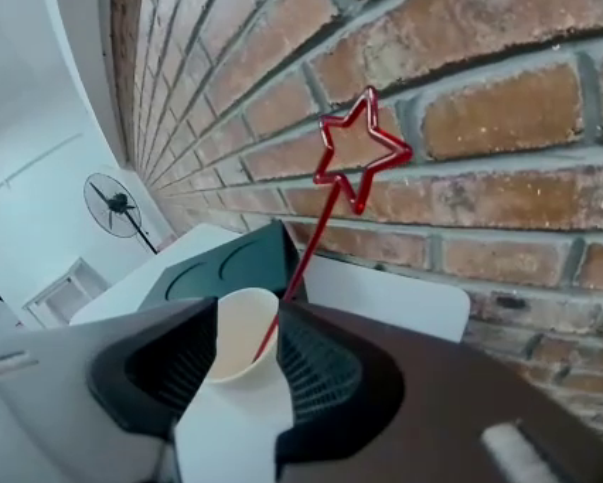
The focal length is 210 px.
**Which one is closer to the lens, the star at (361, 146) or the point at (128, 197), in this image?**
The star at (361, 146).

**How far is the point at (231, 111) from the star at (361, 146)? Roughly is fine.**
Approx. 187 millimetres.

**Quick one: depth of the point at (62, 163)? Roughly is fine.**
Approx. 1474 millimetres.

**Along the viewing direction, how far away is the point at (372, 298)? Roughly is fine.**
Approx. 246 millimetres.

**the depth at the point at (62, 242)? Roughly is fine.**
Approx. 1666 millimetres.

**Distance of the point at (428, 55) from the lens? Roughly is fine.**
Approx. 98 millimetres.

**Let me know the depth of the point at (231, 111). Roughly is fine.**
Approx. 243 millimetres.

